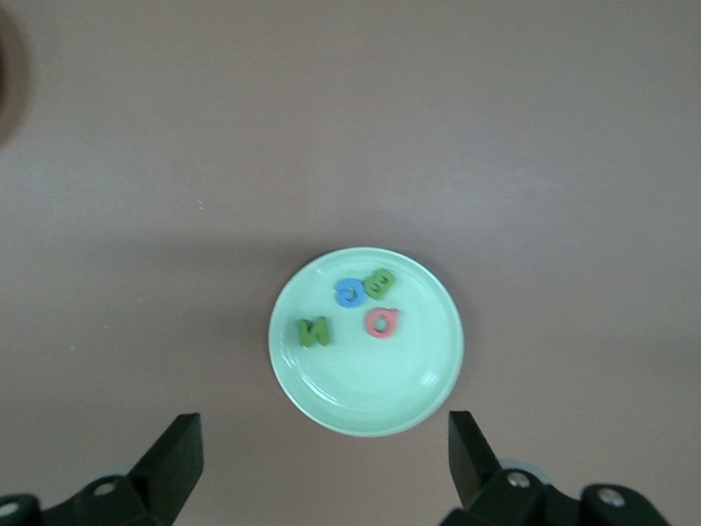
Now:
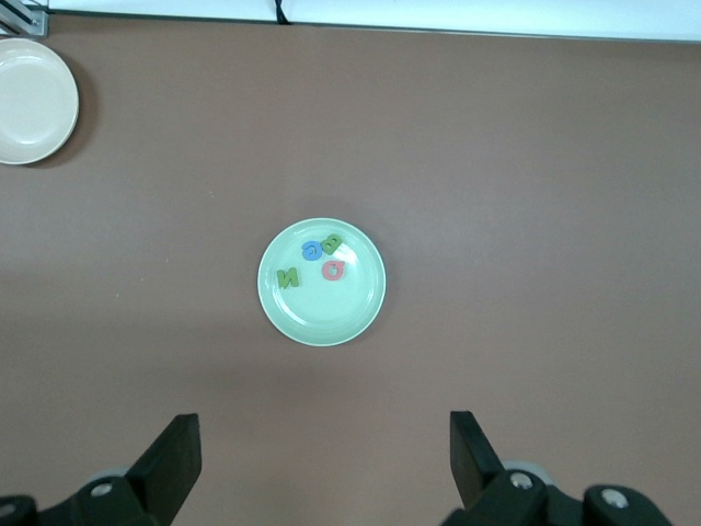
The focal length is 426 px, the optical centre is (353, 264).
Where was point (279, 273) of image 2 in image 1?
[301, 324]
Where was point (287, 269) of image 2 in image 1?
[312, 318]
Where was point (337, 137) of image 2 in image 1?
[392, 117]
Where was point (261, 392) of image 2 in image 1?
[275, 489]
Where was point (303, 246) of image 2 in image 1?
[337, 285]
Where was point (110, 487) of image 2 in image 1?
on the gripper
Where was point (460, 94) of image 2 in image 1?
[592, 47]
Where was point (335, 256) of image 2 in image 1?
[385, 302]
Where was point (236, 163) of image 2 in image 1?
[235, 157]
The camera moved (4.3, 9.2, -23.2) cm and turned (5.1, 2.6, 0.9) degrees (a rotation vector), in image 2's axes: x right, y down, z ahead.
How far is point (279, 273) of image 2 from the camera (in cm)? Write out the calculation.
Same point in image 1: (301, 324)
Lens distortion: small
Without the rotation = (301, 324) rotated by (-5.1, -2.6, -0.9) degrees = (281, 365)
Parallax in y = 365 - 273 = 92 px
Pixels from centre = 365 - 264 = 101 px
Depth = (focal length * move down - pixels from centre * move ahead) / parallax = (426 * 9.2 - 101 * (-23.2)) / 92 = (3919.2 - (-2343.2)) / 92 = 6262.4 / 92 = 68.1 cm
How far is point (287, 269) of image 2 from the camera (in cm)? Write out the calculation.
Same point in image 1: (312, 318)
Lens distortion: small
Without the rotation = (312, 318) rotated by (-5.1, -2.6, -0.9) degrees = (293, 358)
Parallax in y = 358 - 269 = 89 px
Pixels from centre = 358 - 264 = 94 px
Depth = (focal length * move down - pixels from centre * move ahead) / parallax = (426 * 9.2 - 94 * (-23.2)) / 89 = (3919.2 - (-2180.8)) / 89 = 6100 / 89 = 68.5 cm
